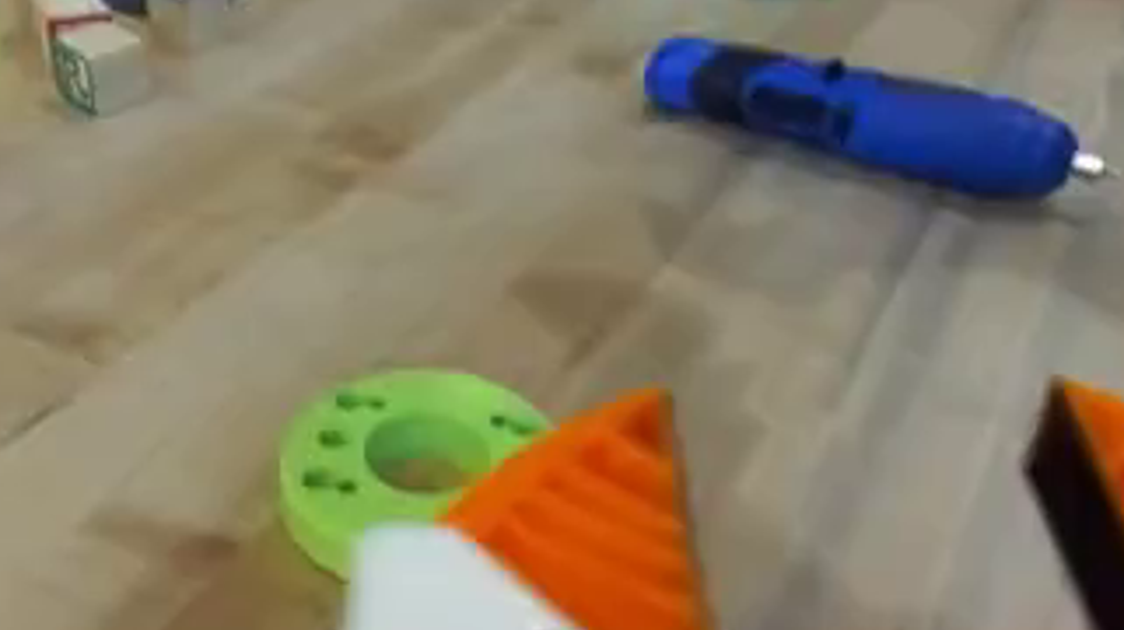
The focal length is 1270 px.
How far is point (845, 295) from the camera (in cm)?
52.5
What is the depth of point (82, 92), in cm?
57.3
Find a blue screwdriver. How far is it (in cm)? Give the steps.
Location: (961, 138)
Edge pixels: (645, 71), (1104, 170)
Size in the image = sqrt((1104 - 645)^2 + (170 - 71)^2) = 470 px
True size ≈ 22.9 cm
Depth = focal length * true size / size in the image = 1270 * 22.9 / 470 = 61.9 cm
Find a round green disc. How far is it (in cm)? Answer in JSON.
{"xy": [407, 432], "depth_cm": 40.6}
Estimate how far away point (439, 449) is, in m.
0.409
